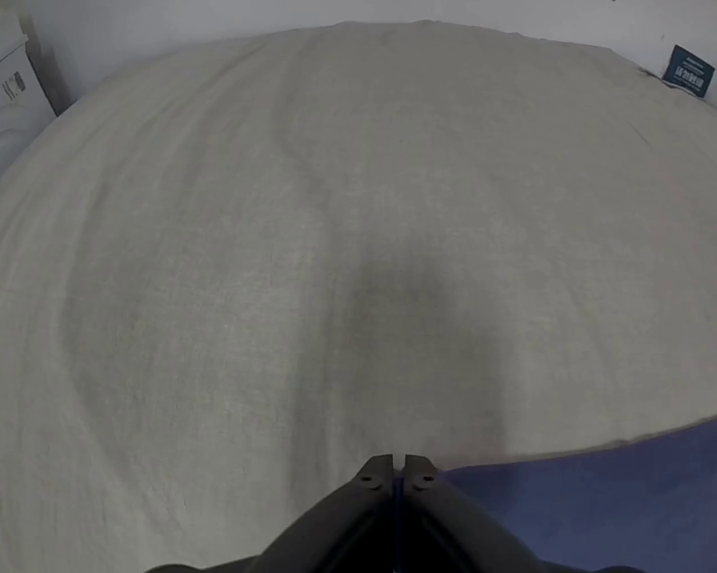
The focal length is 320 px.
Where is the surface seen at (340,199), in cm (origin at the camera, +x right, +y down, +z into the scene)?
(-1.1, -5.2, 18.9)

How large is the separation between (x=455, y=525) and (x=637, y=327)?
149 millimetres

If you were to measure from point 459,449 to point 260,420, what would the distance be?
83 mm

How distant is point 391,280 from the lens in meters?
0.156

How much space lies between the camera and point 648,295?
0.452ft

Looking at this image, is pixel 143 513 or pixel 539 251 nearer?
pixel 143 513

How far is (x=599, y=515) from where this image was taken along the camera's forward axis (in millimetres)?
86

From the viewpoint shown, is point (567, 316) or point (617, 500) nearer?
point (617, 500)

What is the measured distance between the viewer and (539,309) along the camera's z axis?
0.460 ft

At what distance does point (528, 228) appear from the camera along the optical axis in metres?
0.168

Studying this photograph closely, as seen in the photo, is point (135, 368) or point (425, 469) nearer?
point (425, 469)

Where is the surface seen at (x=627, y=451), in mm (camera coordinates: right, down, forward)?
(120, 73, 97)

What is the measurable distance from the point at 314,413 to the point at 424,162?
168 millimetres

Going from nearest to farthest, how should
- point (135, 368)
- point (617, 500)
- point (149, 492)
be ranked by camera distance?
point (617, 500)
point (149, 492)
point (135, 368)

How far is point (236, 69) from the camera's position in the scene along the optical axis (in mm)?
388

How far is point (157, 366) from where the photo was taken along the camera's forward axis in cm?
14.4

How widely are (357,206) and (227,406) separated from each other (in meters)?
0.126

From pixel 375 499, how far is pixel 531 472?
72 mm

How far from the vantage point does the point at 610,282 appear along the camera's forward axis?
0.144 meters

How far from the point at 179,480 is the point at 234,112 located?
309 mm

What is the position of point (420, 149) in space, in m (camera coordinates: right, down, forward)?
(0.041, -0.098, 0.214)

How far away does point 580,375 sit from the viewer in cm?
12.0

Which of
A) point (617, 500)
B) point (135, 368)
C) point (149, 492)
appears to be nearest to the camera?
point (617, 500)
